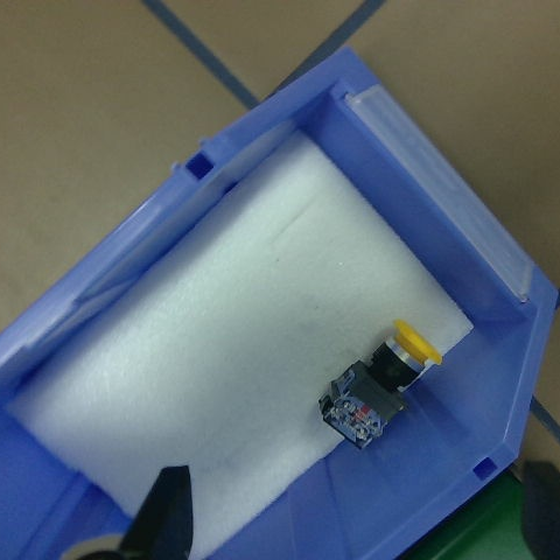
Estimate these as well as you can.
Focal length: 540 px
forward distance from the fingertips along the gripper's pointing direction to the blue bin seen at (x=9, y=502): 122 millimetres
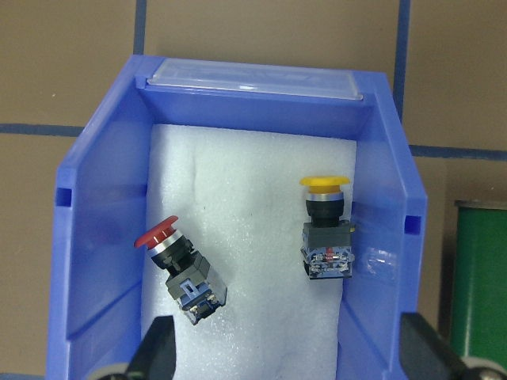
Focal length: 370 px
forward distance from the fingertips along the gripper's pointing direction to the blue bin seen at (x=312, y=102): 112 millimetres
